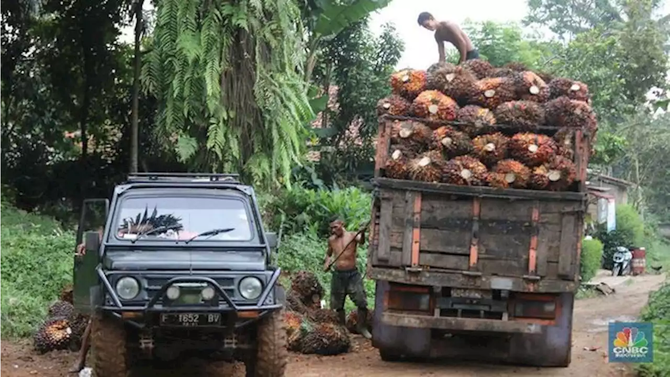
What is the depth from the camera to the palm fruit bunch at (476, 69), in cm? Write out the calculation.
Edges: (460, 64), (493, 71)
Physical span parallel to the image plane ≈ 35.7 cm
Span in pixels = sqrt((493 - 460)^2 + (71 - 64)^2) = 34 px
Focal length ≈ 910 px
Depth = focal length * physical span / span in pixels = 910 * 35.7 / 34 = 955.5 cm
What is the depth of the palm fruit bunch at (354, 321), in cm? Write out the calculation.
Edges: (345, 322), (372, 322)
Physical span parallel to the image plane ≈ 31.9 cm
Span in pixels = 372 - 345 = 27 px
Depth = focal length * physical span / span in pixels = 910 * 31.9 / 27 = 1075.1 cm
